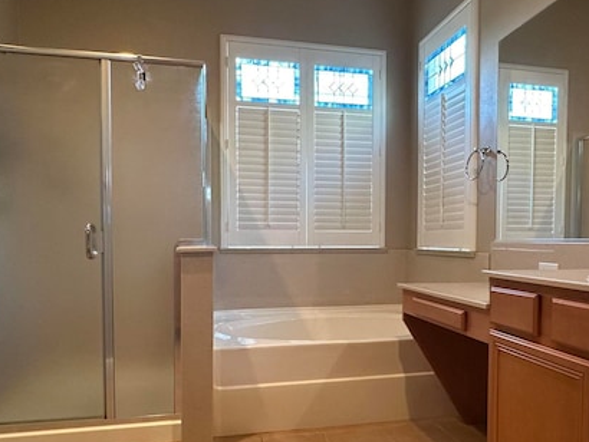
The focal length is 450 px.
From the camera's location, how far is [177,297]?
7.68 feet

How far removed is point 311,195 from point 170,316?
139 cm

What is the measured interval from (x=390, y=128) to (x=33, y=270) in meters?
2.49

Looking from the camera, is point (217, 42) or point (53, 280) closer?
point (53, 280)

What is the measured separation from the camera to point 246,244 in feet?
10.5

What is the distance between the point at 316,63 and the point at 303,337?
1.96 metres

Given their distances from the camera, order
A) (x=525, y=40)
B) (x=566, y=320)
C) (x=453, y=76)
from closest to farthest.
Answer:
1. (x=566, y=320)
2. (x=525, y=40)
3. (x=453, y=76)

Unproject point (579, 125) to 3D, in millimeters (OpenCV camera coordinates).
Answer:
(1173, -389, 1790)

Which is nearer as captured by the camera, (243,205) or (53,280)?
(53,280)

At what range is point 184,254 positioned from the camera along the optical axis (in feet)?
6.85

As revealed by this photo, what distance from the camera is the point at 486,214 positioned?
2.41 m

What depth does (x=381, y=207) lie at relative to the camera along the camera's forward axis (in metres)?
3.38

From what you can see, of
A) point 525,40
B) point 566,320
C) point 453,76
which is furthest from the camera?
point 453,76

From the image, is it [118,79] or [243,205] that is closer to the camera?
[118,79]

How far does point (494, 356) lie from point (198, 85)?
77.5 inches

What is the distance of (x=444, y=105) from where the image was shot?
2.87m

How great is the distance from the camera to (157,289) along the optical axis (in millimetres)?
2369

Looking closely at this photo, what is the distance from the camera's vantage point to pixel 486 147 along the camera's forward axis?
2397mm

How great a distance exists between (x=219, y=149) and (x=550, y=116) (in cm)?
208

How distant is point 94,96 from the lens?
7.83 ft

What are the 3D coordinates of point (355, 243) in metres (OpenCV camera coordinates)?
(0.47, 0.18, 3.34)

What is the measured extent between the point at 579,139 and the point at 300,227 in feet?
6.21

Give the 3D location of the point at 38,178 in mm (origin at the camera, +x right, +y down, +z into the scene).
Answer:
(-1249, -198, 2317)
